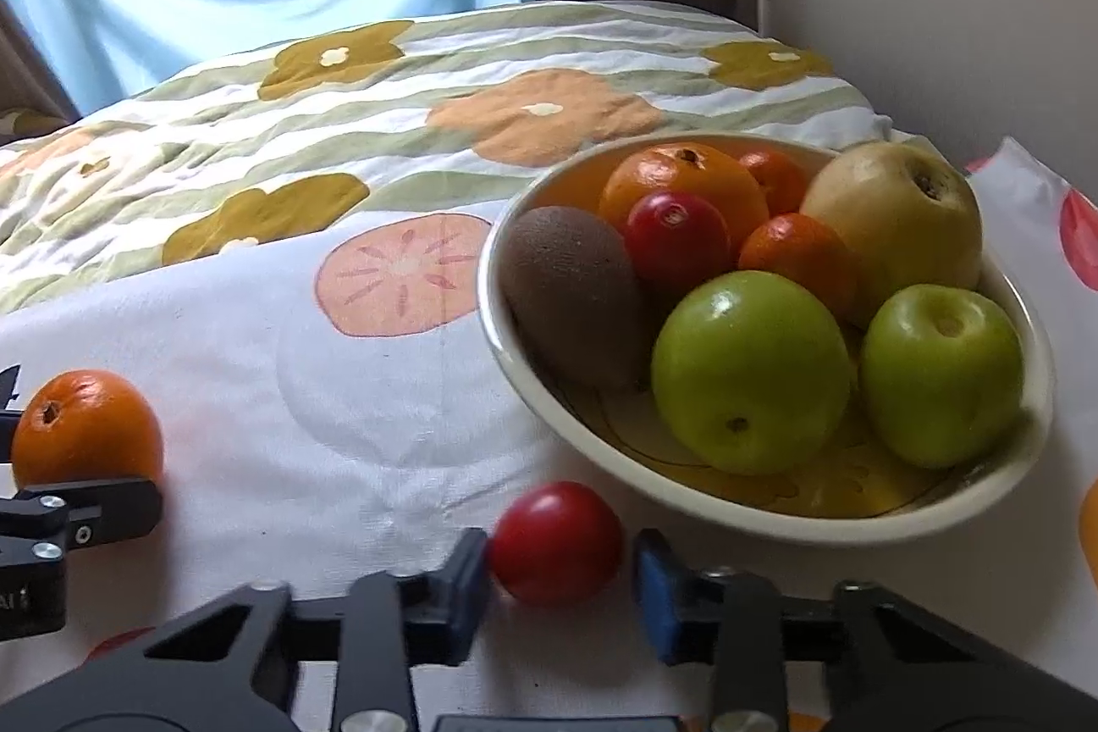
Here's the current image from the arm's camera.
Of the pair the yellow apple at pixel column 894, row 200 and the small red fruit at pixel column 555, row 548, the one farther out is the yellow apple.
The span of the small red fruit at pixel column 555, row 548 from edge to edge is 3.0 centimetres.
